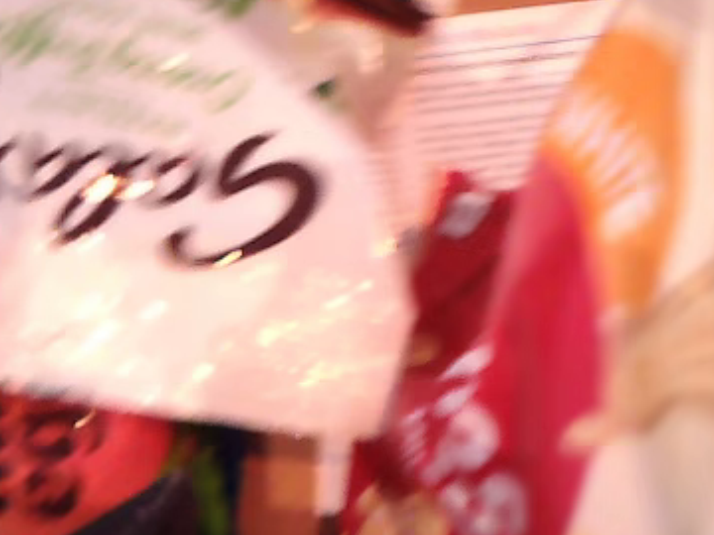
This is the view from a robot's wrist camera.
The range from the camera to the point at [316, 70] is 17.5 centimetres.
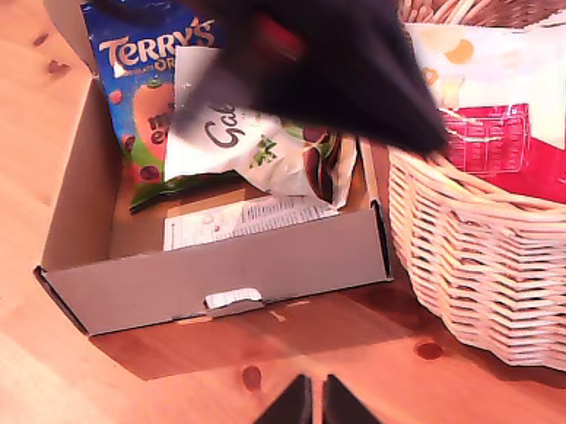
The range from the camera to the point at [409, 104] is 22.9 centimetres.
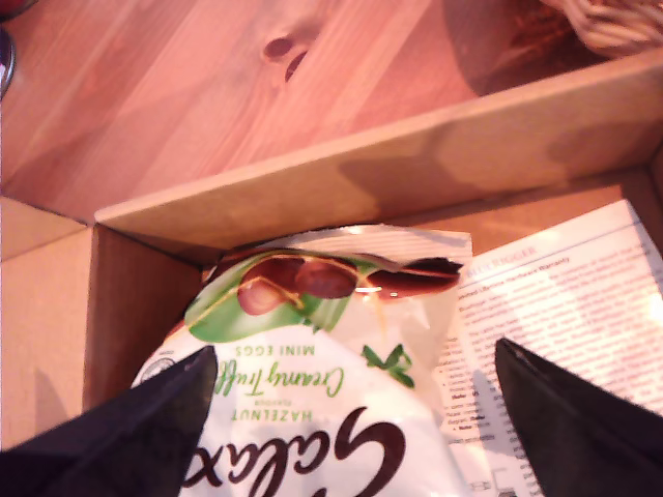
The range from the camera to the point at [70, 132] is 29.4 centimetres.
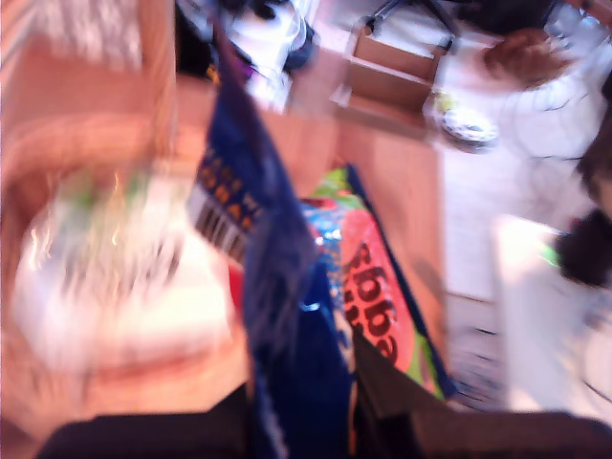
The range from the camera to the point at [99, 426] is 5.6 centimetres.
